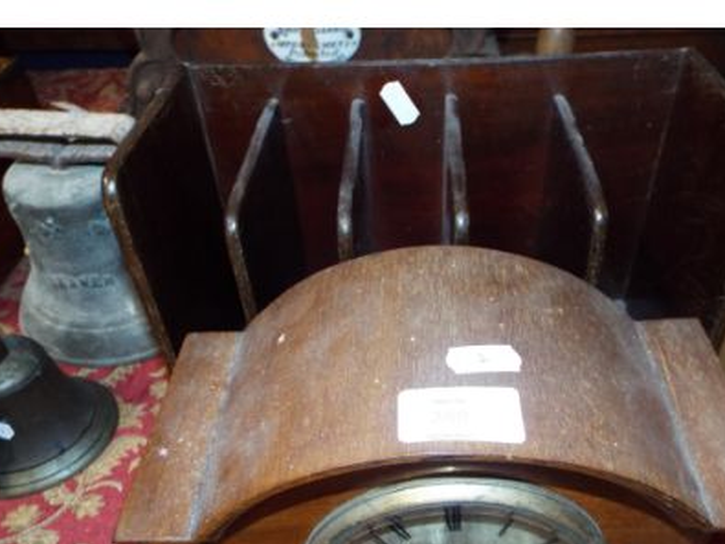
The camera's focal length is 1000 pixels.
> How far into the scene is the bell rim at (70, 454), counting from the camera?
64.4 centimetres
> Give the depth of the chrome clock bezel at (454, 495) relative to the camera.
40.5 centimetres
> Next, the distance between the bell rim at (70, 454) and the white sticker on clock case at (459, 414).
34.4 centimetres
